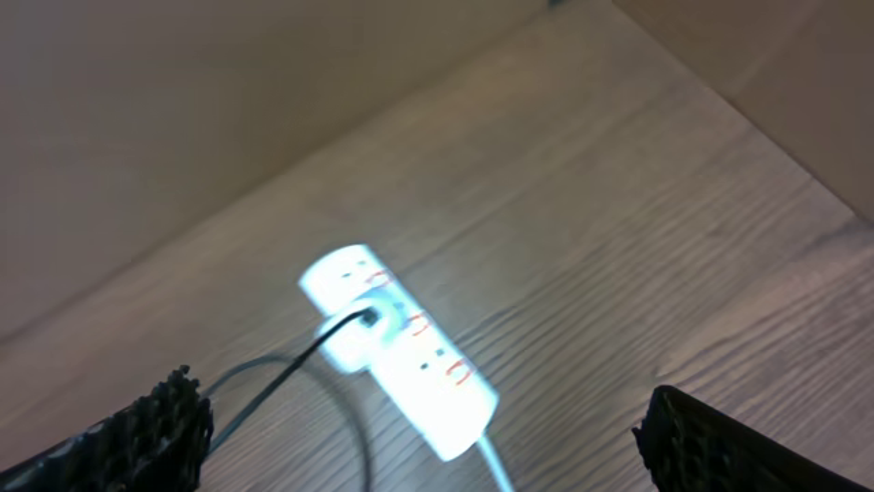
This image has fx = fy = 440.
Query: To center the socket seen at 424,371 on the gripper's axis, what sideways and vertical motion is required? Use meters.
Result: 0.009 to the left, 0.181 down
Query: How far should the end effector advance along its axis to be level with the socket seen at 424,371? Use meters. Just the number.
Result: 0.223
